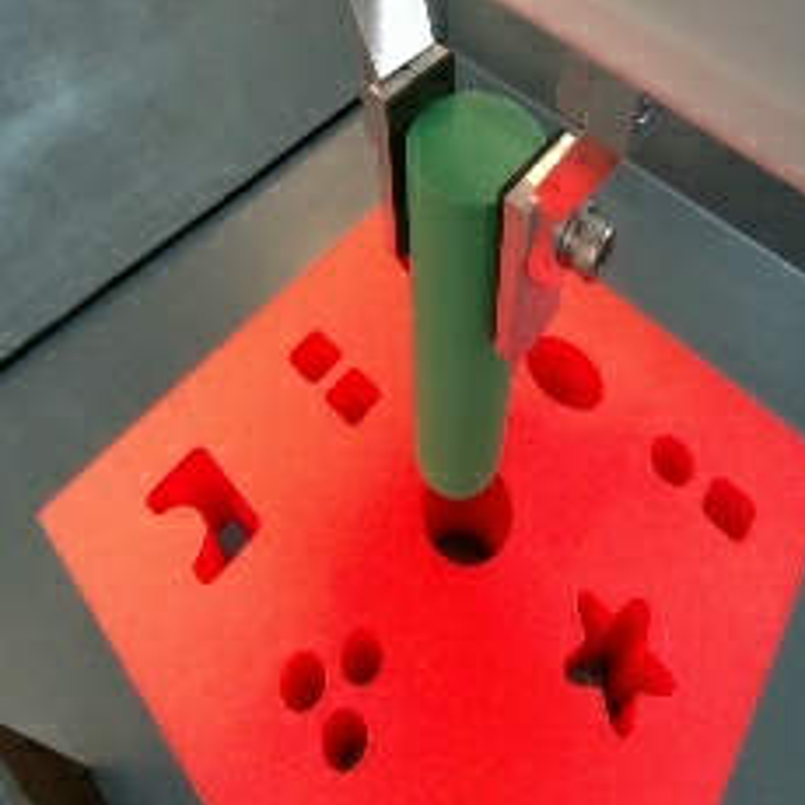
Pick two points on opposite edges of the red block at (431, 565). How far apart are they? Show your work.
True size ≈ 25.2 cm
Opposite edges: (110, 450), (762, 685)
Size in the image = √((762 − 110)² + (685 − 450)²) = 693 px
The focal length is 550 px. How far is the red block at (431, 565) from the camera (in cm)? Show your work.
Depth = focal length × true size ÷ size in the image = 550 × 25.2 ÷ 693 = 20.0 cm
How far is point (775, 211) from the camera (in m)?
0.35
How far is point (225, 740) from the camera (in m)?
0.17
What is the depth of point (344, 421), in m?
0.23
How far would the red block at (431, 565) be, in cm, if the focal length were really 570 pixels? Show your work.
Depth = focal length × true size ÷ size in the image = 570 × 25.2 ÷ 693 = 20.7 cm
